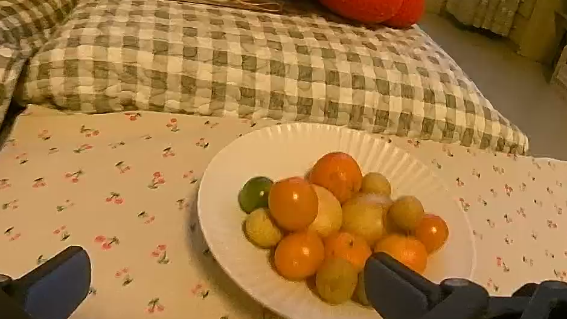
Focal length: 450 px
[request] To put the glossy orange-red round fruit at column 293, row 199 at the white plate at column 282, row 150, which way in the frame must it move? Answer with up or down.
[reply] up
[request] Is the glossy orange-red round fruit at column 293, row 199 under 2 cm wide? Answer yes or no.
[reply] no
